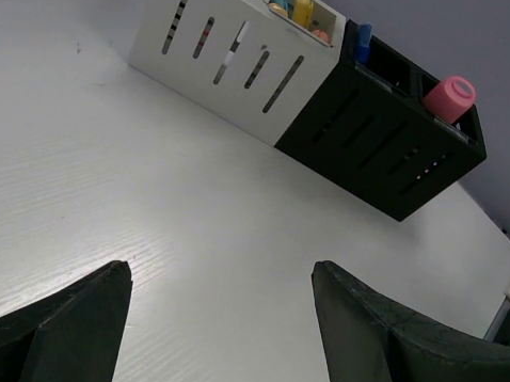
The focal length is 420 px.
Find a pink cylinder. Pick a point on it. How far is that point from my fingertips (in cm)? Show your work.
Where the fingertips would meet: at (220, 268), depth ≈ 14.9 cm
Pink cylinder: at (450, 99), depth ≈ 43.4 cm
Forward = object depth - fingertip depth = 43.4 - 14.9 = 28.5 cm
Right of the fingertips ≈ 23.0 cm
Down from the fingertips ≈ -14.5 cm
Straight-line distance = √(forward² + right² + down²) = √(28.5² + 23.0² + (-14.5)²) = 39.4 cm
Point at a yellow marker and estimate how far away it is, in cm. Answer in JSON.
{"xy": [303, 9], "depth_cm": 41.9}
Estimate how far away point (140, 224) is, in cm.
35.3
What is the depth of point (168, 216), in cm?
37.0
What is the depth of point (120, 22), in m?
0.492
